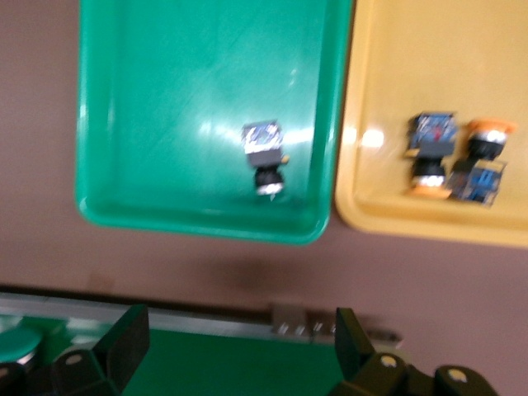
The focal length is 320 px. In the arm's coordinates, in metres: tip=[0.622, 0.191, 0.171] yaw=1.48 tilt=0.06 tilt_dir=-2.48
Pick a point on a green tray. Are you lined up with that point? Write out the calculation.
Green tray: at (176, 73)
Where the gripper would land: (261, 244)
Error right in the picture ≈ -0.083 m
Error up in the picture ≈ 0.176 m
Picture right, in the arm's axes = (cos(yaw), sin(yaw)) = (cos(1.48), sin(1.48)) = (0.091, 0.996)
Picture up, in the arm's axes = (-sin(yaw), cos(yaw)) = (-0.996, 0.091)
Move = error right × picture right + error up × picture up = -0.083 × (0.091, 0.996) + 0.176 × (-0.996, 0.091) = (-0.183, -0.067) m
New position = tip + move = (0.622, 0.191) + (-0.183, -0.067) = (0.439, 0.124) m
Length of the move = √((-0.183)² + (-0.067)²) = 0.195 m
Lined up (within 0.02 m)? 0.195 ≥ 0.02, so no
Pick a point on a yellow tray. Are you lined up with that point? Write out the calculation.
Yellow tray: at (427, 55)
Where the gripper would land: (261, 244)
Error right in the picture ≈ 0.166 m
Error up in the picture ≈ 0.189 m
Picture right, in the arm's axes = (cos(yaw), sin(yaw)) = (cos(1.48), sin(1.48)) = (0.091, 0.996)
Picture up, in the arm's axes = (-sin(yaw), cos(yaw)) = (-0.996, 0.091)
Move = error right × picture right + error up × picture up = 0.166 × (0.091, 0.996) + 0.189 × (-0.996, 0.091) = (-0.173, 0.183) m
New position = tip + move = (0.622, 0.191) + (-0.173, 0.183) = (0.449, 0.374) m
Length of the move = √((-0.173)² + 0.183²) = 0.252 m
Lined up (within 0.02 m)? 0.252 ≥ 0.02, so no
